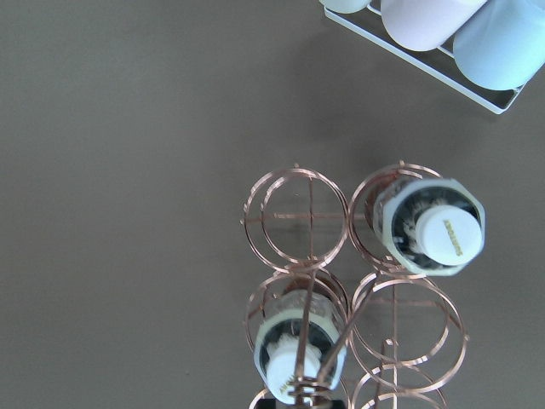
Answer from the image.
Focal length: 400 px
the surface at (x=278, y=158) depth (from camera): 477 mm
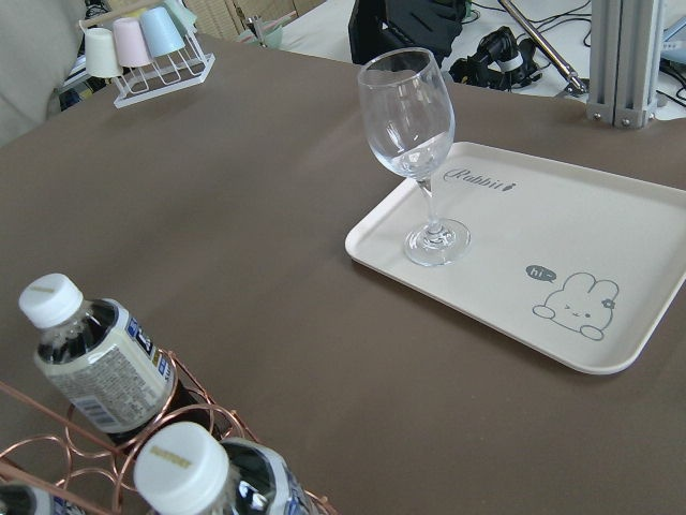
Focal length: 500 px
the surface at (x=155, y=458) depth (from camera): 183 mm
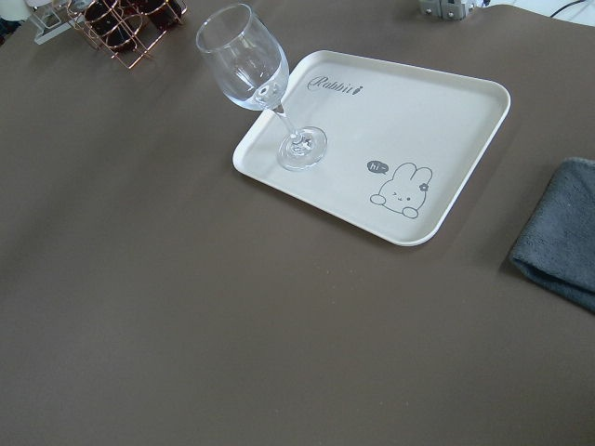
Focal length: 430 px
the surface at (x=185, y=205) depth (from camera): 612 mm
